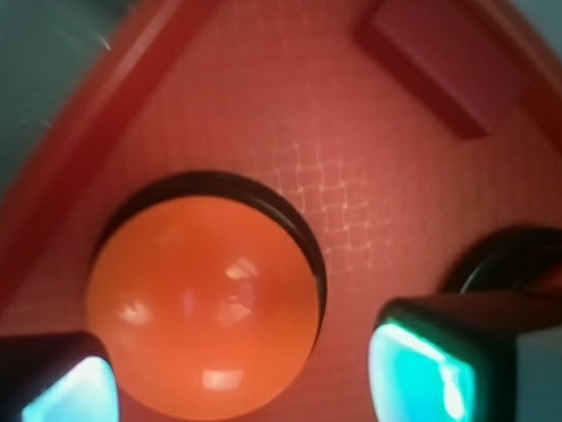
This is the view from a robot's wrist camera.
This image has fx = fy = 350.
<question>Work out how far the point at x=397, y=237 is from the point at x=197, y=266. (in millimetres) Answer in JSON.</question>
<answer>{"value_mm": 82}</answer>
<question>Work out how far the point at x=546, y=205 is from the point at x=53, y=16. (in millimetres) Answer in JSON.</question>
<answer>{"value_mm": 257}</answer>
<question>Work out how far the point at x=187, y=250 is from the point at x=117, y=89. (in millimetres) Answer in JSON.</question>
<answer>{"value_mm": 59}</answer>
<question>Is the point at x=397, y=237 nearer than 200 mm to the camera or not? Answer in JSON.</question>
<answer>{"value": true}</answer>
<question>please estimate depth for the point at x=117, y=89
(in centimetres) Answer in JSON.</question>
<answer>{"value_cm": 10.8}</answer>
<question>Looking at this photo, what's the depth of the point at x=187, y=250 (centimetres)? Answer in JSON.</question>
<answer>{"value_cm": 9.6}</answer>
